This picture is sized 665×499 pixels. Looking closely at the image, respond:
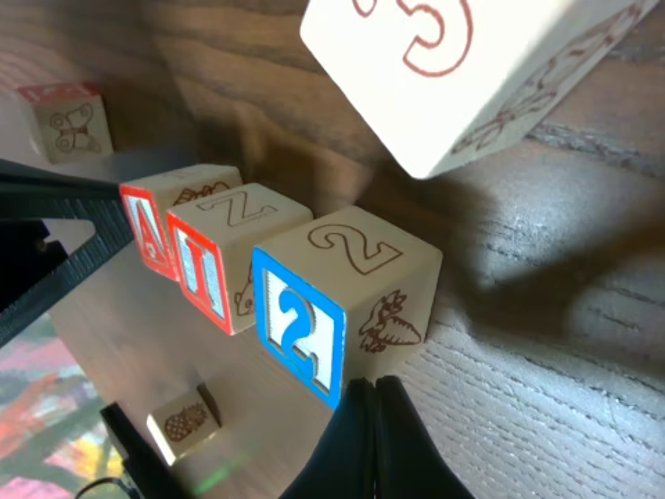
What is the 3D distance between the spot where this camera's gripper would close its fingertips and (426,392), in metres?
0.028

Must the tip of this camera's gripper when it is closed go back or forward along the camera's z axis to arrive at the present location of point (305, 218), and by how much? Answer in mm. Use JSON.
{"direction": "forward", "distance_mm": 29}

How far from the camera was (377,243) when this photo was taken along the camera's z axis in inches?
3.82

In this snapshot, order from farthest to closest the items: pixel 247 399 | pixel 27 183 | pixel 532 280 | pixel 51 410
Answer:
1. pixel 51 410
2. pixel 247 399
3. pixel 27 183
4. pixel 532 280

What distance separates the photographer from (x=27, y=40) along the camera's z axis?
281mm

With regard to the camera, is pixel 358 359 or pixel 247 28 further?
pixel 247 28

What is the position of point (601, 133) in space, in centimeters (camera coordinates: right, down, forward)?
(4.0, -1.7, 6.3)

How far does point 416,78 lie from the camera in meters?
0.048

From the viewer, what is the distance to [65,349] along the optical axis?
45.35 inches

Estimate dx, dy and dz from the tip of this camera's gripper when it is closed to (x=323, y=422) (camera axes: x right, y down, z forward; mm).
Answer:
(-11, 30, 75)

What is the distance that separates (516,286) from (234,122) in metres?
0.096

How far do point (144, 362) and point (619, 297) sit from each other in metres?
0.375

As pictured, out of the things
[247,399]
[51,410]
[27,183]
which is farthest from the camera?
[51,410]

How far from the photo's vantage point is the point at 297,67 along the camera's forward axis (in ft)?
0.355

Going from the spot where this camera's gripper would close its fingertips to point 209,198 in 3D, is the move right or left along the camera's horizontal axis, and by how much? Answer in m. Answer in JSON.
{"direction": "left", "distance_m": 0.042}

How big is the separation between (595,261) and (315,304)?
0.163 feet

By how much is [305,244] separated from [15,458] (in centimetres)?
138.3

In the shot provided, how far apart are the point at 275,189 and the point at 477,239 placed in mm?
68

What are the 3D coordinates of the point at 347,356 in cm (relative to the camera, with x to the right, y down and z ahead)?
(0.3, 2.0, 8.5)

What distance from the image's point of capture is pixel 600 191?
6.6 centimetres

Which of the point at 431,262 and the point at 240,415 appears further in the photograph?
the point at 240,415

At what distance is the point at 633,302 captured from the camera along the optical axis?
68mm

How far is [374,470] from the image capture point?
63 millimetres

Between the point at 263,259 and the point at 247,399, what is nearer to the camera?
the point at 263,259

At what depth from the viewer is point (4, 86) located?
1.243 ft

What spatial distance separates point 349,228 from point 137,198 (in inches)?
3.00

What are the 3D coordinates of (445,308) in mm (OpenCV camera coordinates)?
(26, 13, 100)
